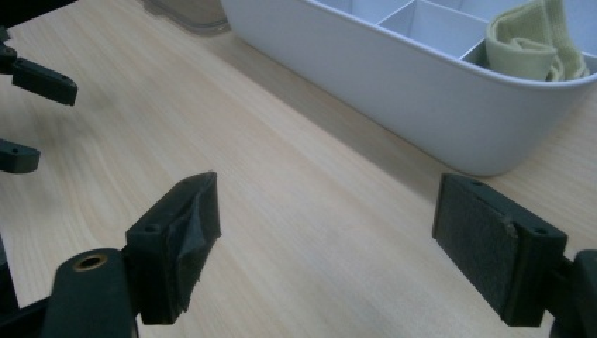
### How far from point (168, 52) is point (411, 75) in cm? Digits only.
25.7

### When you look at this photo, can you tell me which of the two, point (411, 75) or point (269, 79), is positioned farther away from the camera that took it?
point (269, 79)

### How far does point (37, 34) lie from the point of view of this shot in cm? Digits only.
37.4

